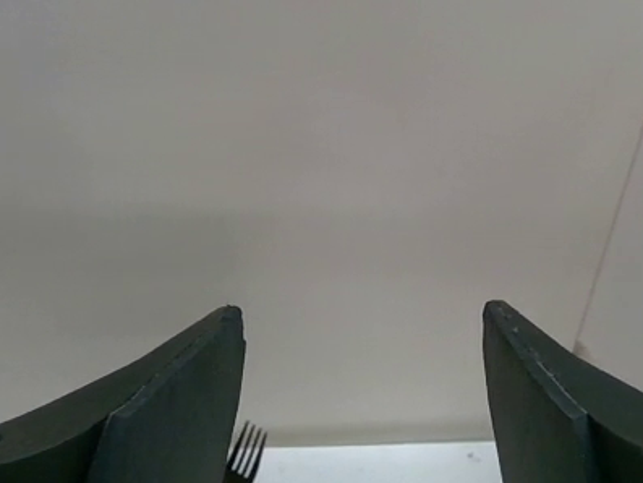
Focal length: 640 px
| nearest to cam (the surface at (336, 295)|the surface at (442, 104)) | The surface at (442, 104). |
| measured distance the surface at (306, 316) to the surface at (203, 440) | 549 mm. |
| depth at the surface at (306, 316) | 665 mm. |
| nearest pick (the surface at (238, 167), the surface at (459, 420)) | The surface at (238, 167). |
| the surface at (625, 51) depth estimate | 547 mm. |
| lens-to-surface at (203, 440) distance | 118 mm. |
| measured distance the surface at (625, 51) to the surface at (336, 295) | 359 mm. |
